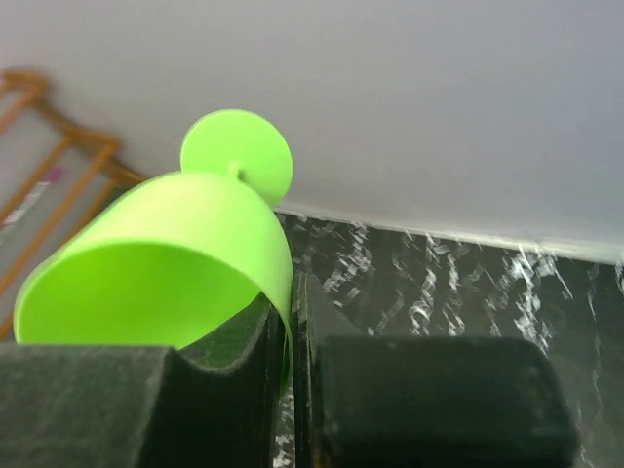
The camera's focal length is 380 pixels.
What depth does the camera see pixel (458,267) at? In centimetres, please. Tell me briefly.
58.6 centimetres or so.
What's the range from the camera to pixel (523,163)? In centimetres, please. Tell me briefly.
The depth is 46.5 centimetres.
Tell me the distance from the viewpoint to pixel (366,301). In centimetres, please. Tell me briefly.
Roughly 59.7 centimetres.
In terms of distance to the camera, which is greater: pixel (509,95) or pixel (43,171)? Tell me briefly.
I think pixel (43,171).
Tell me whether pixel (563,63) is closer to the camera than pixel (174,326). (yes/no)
No
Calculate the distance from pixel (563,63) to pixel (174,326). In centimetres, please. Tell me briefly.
About 39.8 centimetres, straight-line.
